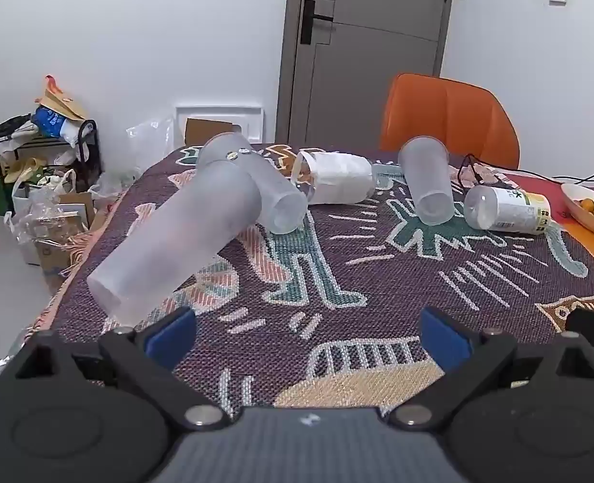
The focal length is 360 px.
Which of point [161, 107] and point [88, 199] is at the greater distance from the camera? Point [161, 107]
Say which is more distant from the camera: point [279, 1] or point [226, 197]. Point [279, 1]
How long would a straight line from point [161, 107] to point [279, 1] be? 0.79 m
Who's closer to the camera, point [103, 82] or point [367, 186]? Point [367, 186]
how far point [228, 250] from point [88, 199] 1.18 m
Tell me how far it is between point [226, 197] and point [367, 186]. 0.21 m
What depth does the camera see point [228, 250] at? 0.37 m
